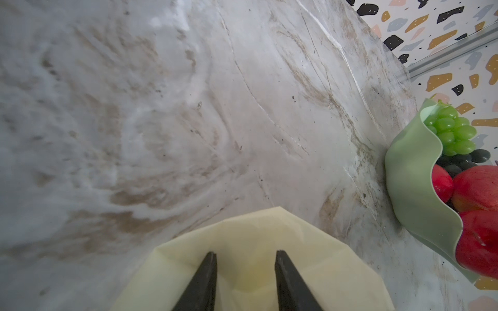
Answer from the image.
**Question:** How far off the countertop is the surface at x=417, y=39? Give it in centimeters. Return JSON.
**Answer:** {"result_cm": 3.9}

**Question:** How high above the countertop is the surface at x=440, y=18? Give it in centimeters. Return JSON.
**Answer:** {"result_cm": 8.3}

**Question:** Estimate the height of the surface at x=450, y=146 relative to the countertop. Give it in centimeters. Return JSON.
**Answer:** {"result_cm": 6.7}

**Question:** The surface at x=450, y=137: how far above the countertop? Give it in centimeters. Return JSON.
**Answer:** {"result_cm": 6.9}

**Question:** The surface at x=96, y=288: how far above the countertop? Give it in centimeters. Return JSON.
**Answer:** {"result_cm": 0.0}

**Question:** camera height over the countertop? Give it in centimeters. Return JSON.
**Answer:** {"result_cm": 10.0}

